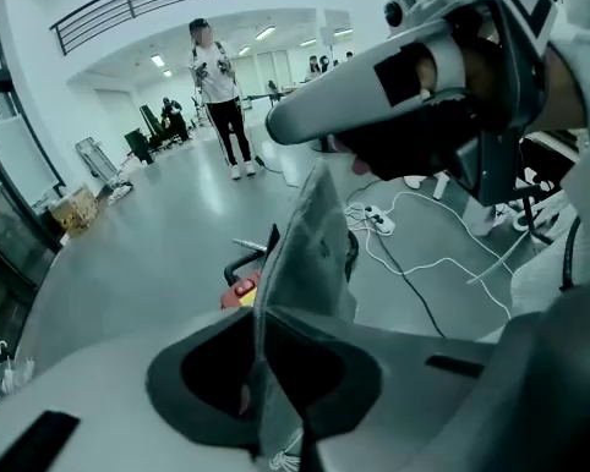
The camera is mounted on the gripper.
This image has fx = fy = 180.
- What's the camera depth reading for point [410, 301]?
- 2.9ft
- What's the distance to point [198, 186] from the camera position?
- 6.4ft
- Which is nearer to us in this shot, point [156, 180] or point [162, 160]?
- point [156, 180]
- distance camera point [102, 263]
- 3.9ft
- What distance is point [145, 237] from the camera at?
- 4.6ft
